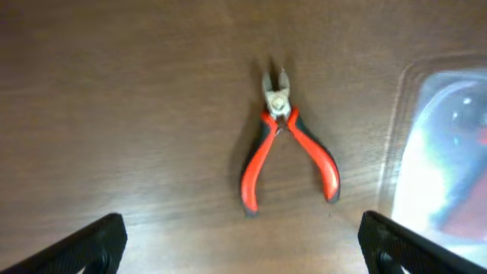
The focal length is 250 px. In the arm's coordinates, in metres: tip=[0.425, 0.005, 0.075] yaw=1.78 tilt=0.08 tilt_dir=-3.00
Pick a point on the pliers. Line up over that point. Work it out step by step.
Pliers: pixel (278, 103)
Going straight down, the gripper lands at: (242, 139)
Gap right in the image ≈ 0.022 m
Gap up in the image ≈ 0.028 m
Image right, in the arm's axes = (cos(yaw), sin(yaw)) = (cos(1.78), sin(1.78)) = (-0.208, 0.978)
Image up, in the arm's axes = (-sin(yaw), cos(yaw)) = (-0.978, -0.208)
Move = gap right × image right + gap up × image up = 0.022 × (-0.208, 0.978) + 0.028 × (-0.978, -0.208) = (-0.032, 0.016) m
Goal = tip + move = (0.425, 0.005) + (-0.032, 0.016) = (0.393, 0.021) m
Length of the move = √((-0.032)² + 0.016²) = 0.036 m
Lined up to begin with (within 0.02 m)? 0.036 ≥ 0.02, so no
